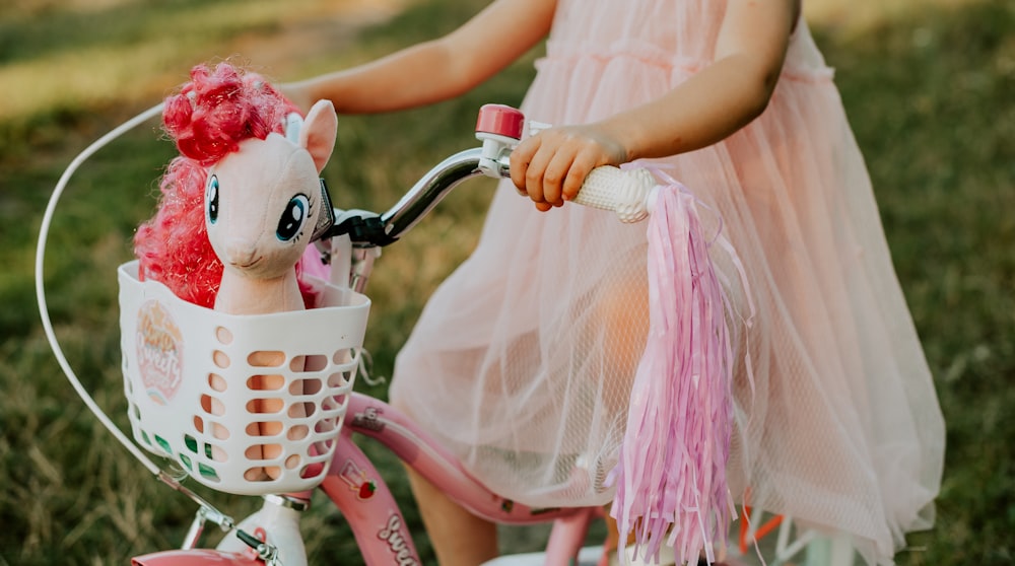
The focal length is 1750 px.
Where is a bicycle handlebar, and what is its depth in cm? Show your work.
Location: (495, 165)
Edge pixels: (337, 214), (648, 171)
Size in pixels = sqrt((648 - 337)**2 + (214 - 171)**2) = 314 px
True size ~ 23.8 cm
Depth = focal length * true size / size in pixels = 1750 * 23.8 / 314 = 132.6 cm
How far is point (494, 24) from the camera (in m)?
1.68
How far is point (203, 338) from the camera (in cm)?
127.8
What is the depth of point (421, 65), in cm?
164.3
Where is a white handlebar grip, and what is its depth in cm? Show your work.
Location: (619, 192)
Edge pixels: (582, 187), (652, 196)
Size in pixels = sqrt((652 - 582)**2 + (196 - 187)**2) = 71 px
True size ~ 5.1 cm
Depth = focal length * true size / size in pixels = 1750 * 5.1 / 71 = 125.7 cm
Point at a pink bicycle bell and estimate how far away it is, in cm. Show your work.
Location: (497, 135)
Edge pixels: (488, 175), (504, 104)
Size in pixels = sqrt((504 - 488)**2 + (175 - 104)**2) = 73 px
True size ~ 5.5 cm
Depth = focal length * true size / size in pixels = 1750 * 5.5 / 73 = 131.8 cm
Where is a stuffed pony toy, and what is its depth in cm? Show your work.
Location: (241, 209)
Edge pixels: (238, 69), (247, 477)
Size in pixels = sqrt((247 - 238)**2 + (477 - 69)**2) = 408 px
True size ~ 29.7 cm
Depth = focal length * true size / size in pixels = 1750 * 29.7 / 408 = 127.4 cm
